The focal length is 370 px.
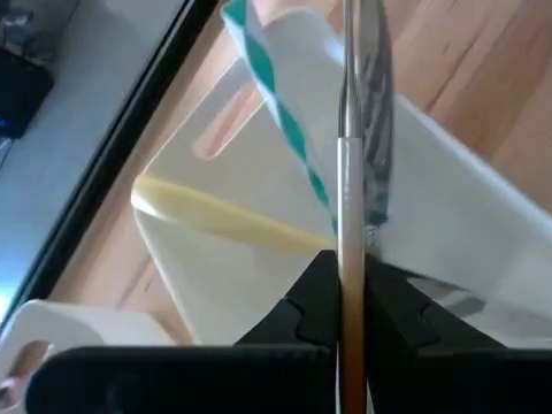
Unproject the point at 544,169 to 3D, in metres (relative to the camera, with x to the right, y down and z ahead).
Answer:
(0.132, -0.019, 0.172)

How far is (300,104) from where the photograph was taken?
192 millimetres

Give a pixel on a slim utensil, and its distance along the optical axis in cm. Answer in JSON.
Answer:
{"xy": [343, 173], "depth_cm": 8.6}

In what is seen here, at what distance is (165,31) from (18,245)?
2.356 meters

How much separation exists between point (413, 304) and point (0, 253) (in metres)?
2.800

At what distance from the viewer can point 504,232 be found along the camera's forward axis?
0.174 m

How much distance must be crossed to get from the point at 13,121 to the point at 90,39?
0.698 meters

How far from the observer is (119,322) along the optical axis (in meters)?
0.262

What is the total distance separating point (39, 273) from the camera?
0.371m

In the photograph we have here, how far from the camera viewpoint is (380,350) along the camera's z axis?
0.071 metres

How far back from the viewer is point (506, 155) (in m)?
0.183

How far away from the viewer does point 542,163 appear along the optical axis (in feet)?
0.568

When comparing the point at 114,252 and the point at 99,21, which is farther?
the point at 99,21

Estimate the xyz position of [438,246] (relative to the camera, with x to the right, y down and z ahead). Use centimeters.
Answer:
(8.5, 2.1, 18.8)

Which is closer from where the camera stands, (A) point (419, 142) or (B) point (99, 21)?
(A) point (419, 142)

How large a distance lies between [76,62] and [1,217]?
1051 mm

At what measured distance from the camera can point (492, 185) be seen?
18.3cm

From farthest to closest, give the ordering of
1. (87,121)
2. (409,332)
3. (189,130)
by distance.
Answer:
(87,121), (189,130), (409,332)
